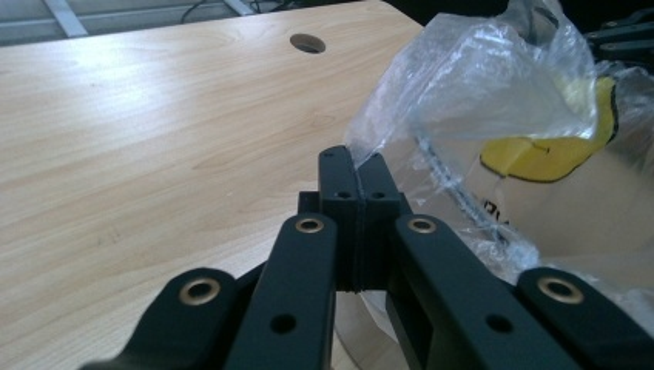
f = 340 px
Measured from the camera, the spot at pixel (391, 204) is 9 cm away.
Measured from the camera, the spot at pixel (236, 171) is 28 cm away.
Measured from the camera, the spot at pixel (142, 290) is 20 cm away.
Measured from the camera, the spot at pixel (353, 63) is 44 cm away.
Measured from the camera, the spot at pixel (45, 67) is 30 cm away.
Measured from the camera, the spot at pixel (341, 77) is 41 cm away.
